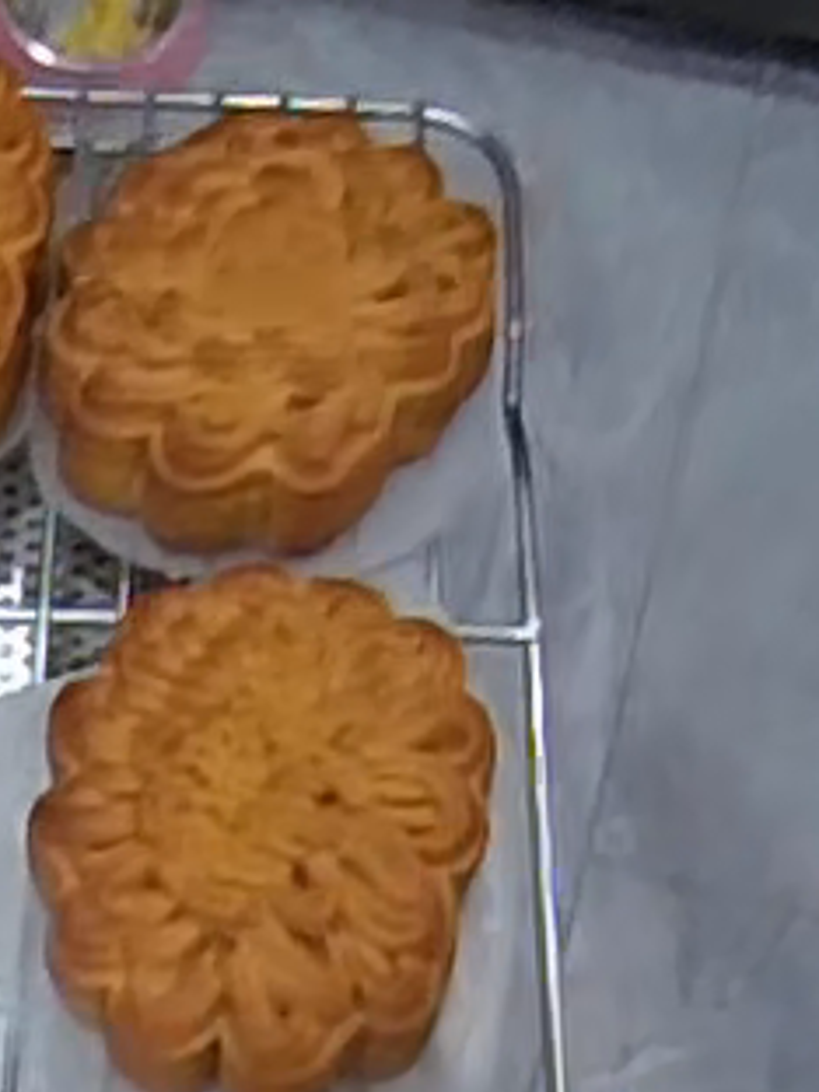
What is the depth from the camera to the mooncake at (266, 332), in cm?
40.1
